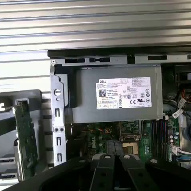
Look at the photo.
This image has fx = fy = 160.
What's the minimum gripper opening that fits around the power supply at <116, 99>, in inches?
Approximately 3 inches.

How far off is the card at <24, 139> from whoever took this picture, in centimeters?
Approximately 31 centimeters.

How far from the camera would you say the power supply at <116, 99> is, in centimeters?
Its depth is about 22 centimeters.

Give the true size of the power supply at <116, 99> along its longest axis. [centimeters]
About 12 centimeters.

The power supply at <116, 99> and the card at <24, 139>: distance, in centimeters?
Just about 22 centimeters.

